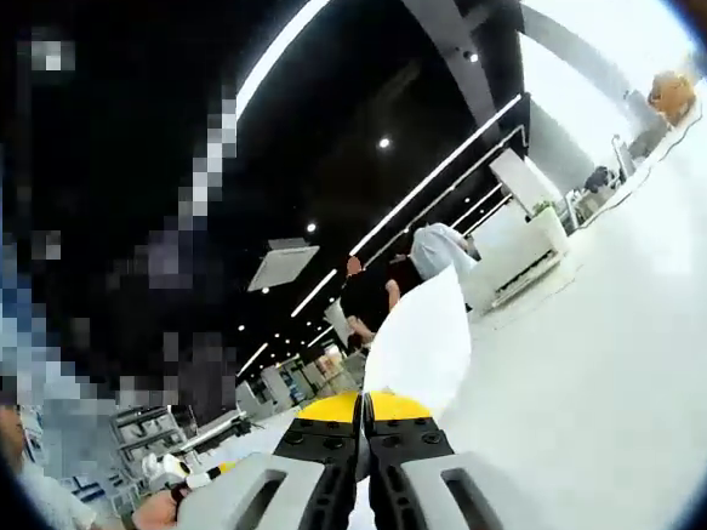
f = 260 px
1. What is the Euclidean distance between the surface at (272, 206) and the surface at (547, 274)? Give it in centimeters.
300.9 centimeters
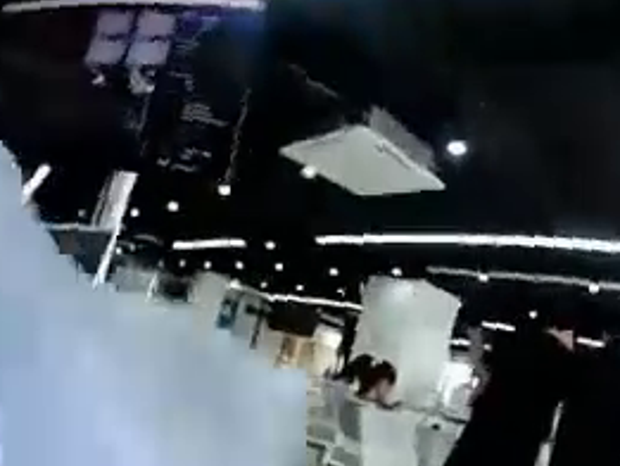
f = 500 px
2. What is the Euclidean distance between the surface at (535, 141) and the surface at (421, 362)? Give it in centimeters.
406.3 centimeters
